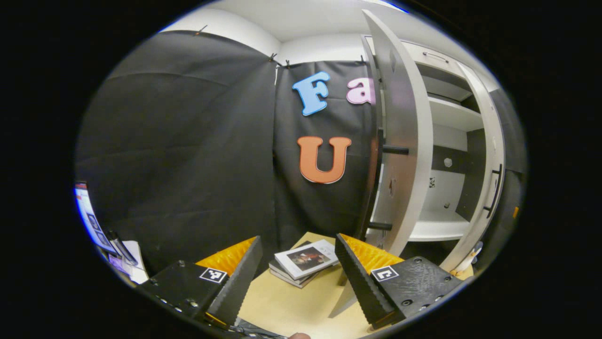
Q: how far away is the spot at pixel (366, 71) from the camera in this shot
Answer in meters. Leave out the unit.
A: 0.703
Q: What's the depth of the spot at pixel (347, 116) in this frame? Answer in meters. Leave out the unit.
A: 0.810
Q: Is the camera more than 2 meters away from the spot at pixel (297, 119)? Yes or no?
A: no
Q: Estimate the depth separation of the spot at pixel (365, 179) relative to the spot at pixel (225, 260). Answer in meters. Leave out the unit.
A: 0.770
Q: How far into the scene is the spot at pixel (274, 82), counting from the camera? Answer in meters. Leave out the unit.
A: 0.819
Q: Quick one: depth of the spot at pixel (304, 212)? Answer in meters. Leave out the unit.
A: 1.001
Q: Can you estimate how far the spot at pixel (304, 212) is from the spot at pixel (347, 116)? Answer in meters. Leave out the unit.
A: 0.764
